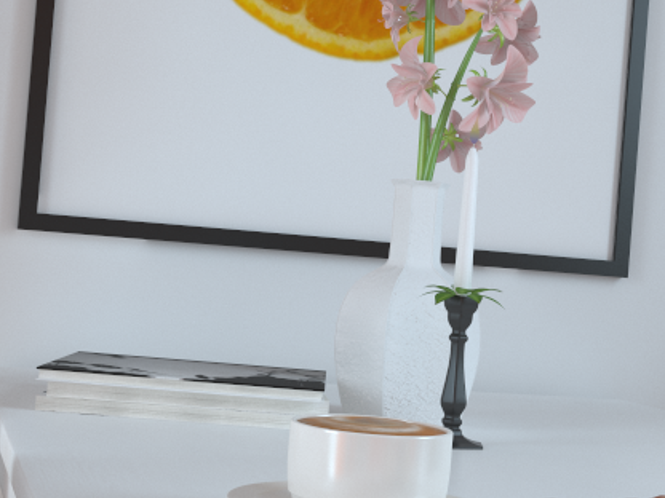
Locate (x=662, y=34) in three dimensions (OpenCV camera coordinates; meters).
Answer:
(0.45, -0.29, 1.92)

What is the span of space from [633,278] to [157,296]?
0.65 meters

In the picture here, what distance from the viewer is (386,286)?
1371mm

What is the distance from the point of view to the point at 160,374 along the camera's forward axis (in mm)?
1283

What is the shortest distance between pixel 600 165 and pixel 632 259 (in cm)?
14

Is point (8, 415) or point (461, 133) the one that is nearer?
point (8, 415)

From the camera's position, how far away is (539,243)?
1.86 metres

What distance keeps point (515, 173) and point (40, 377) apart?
0.80 metres

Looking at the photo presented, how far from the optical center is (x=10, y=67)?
168 cm

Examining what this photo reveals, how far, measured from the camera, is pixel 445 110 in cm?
140

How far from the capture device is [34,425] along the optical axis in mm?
1173

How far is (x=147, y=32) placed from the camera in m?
1.71

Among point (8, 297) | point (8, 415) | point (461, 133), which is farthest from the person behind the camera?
point (8, 297)

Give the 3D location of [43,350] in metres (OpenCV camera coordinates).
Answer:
(-0.34, 0.12, 1.70)

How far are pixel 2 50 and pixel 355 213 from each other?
1.56 feet

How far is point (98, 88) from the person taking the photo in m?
1.70

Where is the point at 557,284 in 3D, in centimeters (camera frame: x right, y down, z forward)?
(30, 5, 188)

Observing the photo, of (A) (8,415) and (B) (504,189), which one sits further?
(B) (504,189)

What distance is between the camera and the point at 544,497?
101 centimetres

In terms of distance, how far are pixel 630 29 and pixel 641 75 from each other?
2.5 inches

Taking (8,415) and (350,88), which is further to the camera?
(350,88)

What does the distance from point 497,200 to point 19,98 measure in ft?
2.03

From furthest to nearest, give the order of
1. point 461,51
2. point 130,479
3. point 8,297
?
point 461,51
point 8,297
point 130,479
